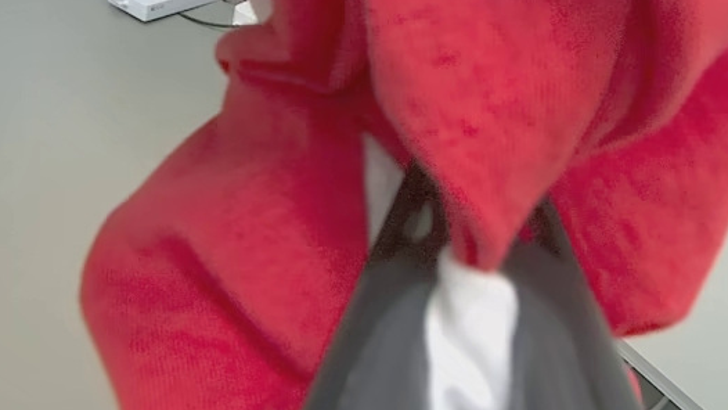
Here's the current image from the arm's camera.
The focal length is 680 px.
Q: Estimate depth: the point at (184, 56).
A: 114.0cm
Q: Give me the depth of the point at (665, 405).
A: 72.5cm
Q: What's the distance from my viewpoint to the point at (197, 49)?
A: 116.2cm
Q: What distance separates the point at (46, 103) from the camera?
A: 97.5cm
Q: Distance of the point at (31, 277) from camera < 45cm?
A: no
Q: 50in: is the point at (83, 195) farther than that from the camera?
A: no
